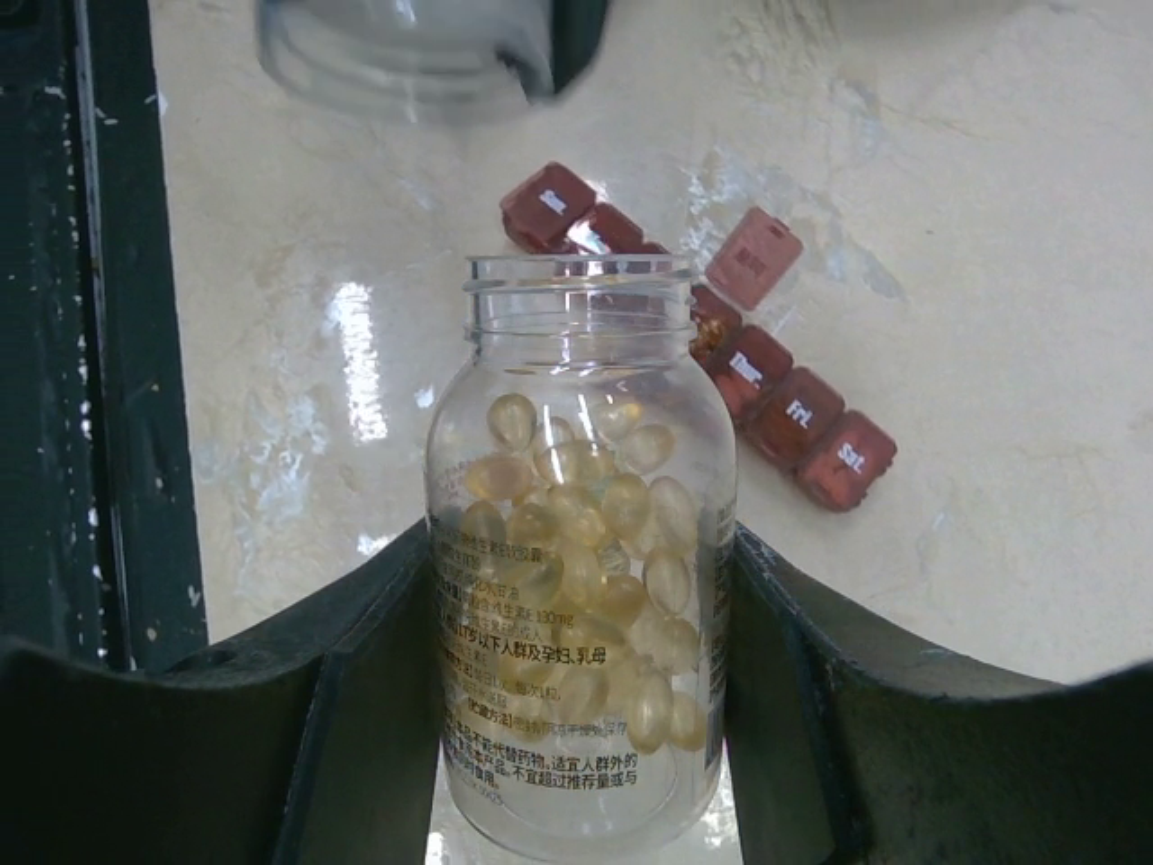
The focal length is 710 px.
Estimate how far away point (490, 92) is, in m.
0.35
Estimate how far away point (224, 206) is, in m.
0.34
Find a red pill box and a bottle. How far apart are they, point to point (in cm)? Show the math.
Red pill box: at (854, 455), depth ~ 29.7 cm
Bottle: at (582, 458), depth ~ 9.8 cm
Difference in the image plane ~ 11.2 cm
Depth difference = 29.7 - 9.8 = 19.9 cm
Total distance = sqrt(difference in the image plane**2 + depth difference**2) = sqrt(11.2**2 + 19.9**2) = 22.8 cm
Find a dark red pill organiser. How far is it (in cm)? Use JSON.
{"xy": [786, 409], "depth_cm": 30.0}
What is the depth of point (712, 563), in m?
0.11
